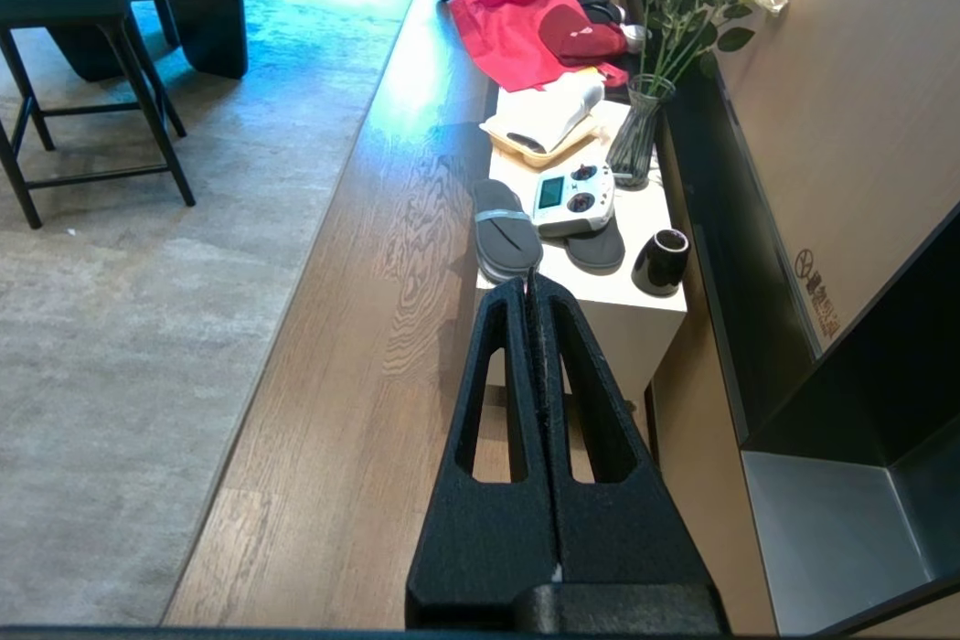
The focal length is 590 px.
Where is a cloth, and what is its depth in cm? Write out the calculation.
Position in the image: (584, 42)
Edge pixels: (541, 24), (616, 55)
Size in the image = sqrt((616 - 541)^2 + (55 - 24)^2) = 81 px
Actual size: about 22.6 cm
Depth = focal length * actual size / size in the image = 590 * 22.6 / 81 = 164.6 cm
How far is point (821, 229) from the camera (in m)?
0.797
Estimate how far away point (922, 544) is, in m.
0.848
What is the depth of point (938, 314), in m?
0.682
